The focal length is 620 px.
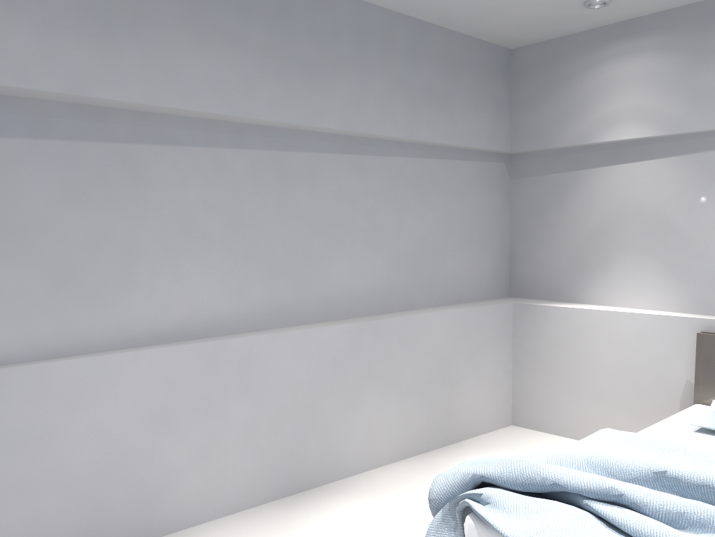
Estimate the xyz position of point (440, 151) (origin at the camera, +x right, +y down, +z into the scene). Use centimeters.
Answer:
(57, -80, 423)

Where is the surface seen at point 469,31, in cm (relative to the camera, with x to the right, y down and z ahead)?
(75, -158, 413)

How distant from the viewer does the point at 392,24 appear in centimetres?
372

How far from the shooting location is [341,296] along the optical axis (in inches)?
146

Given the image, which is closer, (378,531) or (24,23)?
(24,23)

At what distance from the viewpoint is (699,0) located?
3.61 metres

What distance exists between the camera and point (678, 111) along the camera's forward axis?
12.3ft

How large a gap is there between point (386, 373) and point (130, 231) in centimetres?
172

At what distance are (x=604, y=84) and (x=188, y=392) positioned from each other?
10.6 ft

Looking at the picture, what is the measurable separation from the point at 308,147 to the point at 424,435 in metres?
1.95

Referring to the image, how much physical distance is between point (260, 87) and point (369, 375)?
1.73 meters

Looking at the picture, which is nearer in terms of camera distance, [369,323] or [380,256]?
[369,323]

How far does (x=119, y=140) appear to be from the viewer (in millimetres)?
2812

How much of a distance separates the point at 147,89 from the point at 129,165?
361mm

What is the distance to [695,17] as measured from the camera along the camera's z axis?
3.64m

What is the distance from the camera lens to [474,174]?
4.48m

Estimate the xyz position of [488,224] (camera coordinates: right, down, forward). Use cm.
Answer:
(97, -32, 461)

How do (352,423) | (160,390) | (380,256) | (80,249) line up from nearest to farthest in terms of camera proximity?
(80,249)
(160,390)
(352,423)
(380,256)

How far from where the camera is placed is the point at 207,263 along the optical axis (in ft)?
10.2

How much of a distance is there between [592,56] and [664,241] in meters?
1.31

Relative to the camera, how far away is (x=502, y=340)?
4.41m

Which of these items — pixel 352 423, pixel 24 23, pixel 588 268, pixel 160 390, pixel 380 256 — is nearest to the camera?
pixel 24 23

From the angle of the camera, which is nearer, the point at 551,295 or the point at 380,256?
the point at 380,256
